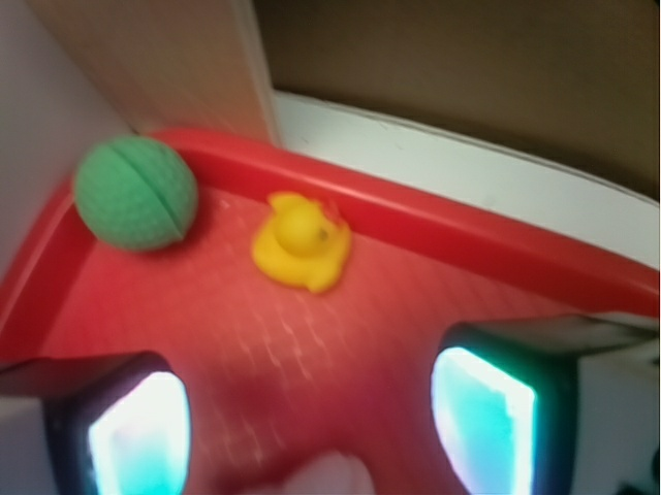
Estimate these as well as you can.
What is the distance between the camera and the pink plush bunny seen at (316, 476), in cm?
It's about 8.8 cm away.

Let me know the depth of the green knitted ball seen at (135, 192). (in cm)
Approximately 10.5 cm.

Find the depth of the yellow duck seen at (302, 241). (in cm)
10.6 cm, roughly.

Straight-line distance, the yellow duck seen at (302, 241) to the pink plush bunny seen at (316, 476), in cm?
About 6.6 cm.

How far is the green knitted ball seen at (135, 192) located from pixel (252, 67), in cm?
Approximately 5.2 cm.

How much farther into the scene does pixel (620, 170) lie than pixel (252, 67), in cm?
Around 3.7 cm deeper.

